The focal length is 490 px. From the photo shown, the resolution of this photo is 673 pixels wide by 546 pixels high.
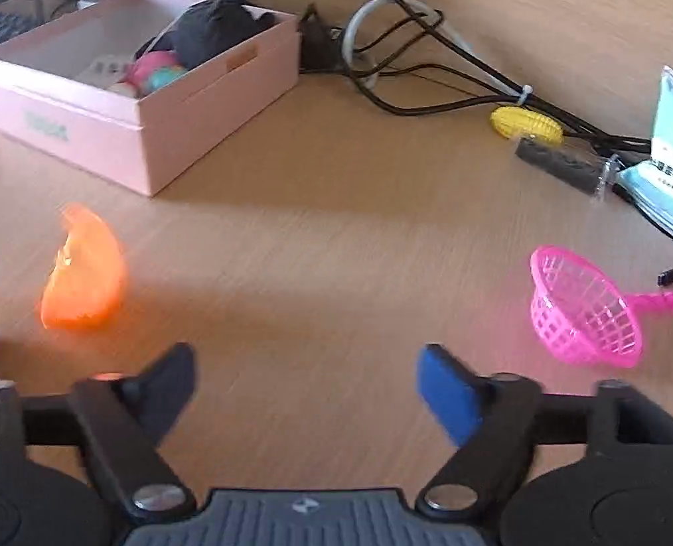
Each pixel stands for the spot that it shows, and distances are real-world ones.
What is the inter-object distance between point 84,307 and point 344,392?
0.420 feet

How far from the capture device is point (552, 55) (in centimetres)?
38.9

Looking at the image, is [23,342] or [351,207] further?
[351,207]

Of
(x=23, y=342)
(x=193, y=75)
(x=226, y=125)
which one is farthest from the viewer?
(x=226, y=125)

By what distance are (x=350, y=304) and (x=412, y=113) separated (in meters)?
0.22

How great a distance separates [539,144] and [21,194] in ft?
1.28

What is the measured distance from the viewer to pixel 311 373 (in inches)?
8.88

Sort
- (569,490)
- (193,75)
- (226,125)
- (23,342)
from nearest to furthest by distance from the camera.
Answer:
(569,490) < (23,342) < (193,75) < (226,125)

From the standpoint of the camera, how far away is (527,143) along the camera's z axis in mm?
377

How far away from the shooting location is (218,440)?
195 mm

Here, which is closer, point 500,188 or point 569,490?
point 569,490

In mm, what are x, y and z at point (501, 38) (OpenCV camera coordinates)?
(154, -210, 402)

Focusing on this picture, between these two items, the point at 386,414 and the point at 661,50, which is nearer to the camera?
the point at 386,414

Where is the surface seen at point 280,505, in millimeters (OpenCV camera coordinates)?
(-7, 29, 58)

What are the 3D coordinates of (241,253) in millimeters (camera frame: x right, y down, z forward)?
(-52, -10, 272)

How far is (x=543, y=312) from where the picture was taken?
24.4 centimetres

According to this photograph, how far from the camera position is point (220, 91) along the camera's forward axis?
31.8 centimetres

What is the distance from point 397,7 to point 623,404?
432 millimetres

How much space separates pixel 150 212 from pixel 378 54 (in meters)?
0.29

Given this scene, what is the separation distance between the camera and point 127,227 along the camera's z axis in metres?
0.28

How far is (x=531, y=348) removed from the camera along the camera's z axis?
252 millimetres

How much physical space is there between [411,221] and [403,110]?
14.1 cm

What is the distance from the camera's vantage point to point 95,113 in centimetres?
27.1
